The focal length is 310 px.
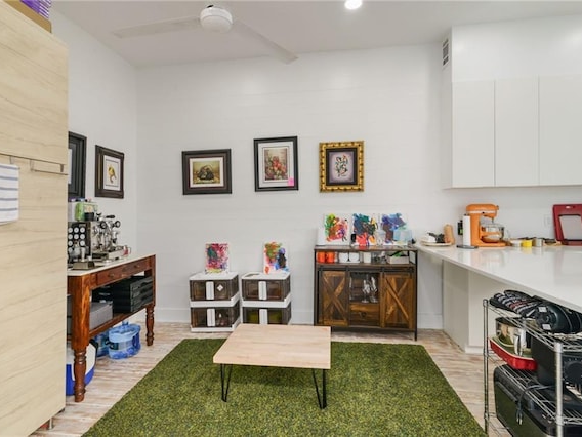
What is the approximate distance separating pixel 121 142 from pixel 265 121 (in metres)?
1.69

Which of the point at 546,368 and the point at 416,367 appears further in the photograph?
the point at 416,367

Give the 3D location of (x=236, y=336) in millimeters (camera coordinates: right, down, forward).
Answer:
(-407, 876, 2274)

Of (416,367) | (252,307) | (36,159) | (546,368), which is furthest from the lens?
(252,307)

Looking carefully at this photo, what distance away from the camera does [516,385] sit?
60.3 inches

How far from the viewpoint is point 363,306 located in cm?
313

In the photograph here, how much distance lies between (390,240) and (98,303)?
2.85 meters

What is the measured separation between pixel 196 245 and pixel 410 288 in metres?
2.45

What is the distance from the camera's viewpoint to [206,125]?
3.71 meters

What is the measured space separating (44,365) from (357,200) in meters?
2.97

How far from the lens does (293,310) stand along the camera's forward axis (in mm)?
3593

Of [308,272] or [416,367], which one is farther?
[308,272]

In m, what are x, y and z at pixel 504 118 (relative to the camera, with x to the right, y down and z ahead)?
(2.05, -0.96, 3.00)

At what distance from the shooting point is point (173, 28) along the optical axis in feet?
7.13

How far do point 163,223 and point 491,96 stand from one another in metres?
3.80

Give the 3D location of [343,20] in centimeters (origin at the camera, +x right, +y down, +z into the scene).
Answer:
(50, -187, 292)

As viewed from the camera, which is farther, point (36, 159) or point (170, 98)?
point (170, 98)

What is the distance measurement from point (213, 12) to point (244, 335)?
2.20 metres

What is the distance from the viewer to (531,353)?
1.53 meters

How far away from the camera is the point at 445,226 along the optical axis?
10.8ft

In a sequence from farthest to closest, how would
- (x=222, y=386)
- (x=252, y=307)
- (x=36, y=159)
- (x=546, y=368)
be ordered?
(x=252, y=307) → (x=222, y=386) → (x=36, y=159) → (x=546, y=368)

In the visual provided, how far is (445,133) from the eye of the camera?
10.7 feet

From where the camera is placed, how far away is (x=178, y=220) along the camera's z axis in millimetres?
3762
